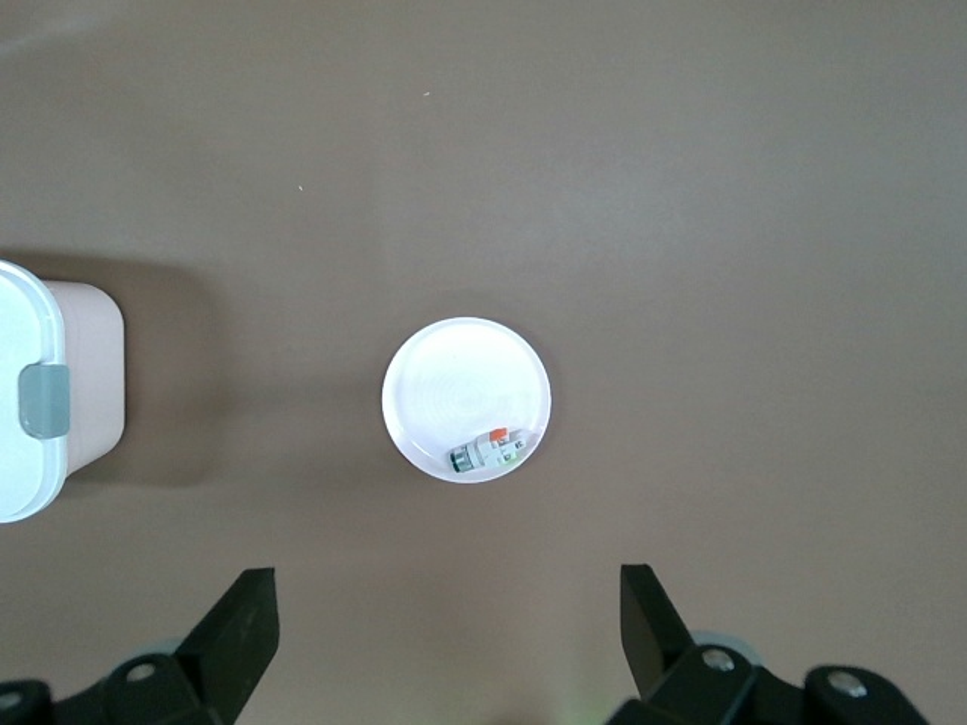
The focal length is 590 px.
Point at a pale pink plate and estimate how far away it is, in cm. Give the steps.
Position in the image: (454, 385)
Opposite edges: (381, 400), (550, 400)
Size in the image = 550 - 381 = 169 px
Actual size ~ 18.6 cm
Distance from the camera = focal length * actual size / size in the image = 590 * 18.6 / 169 = 64.9 cm
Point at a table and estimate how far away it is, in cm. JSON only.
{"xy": [446, 582], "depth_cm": 68.9}
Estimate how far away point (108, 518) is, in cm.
68.6
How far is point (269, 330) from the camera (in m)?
0.652
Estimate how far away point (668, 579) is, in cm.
68.4
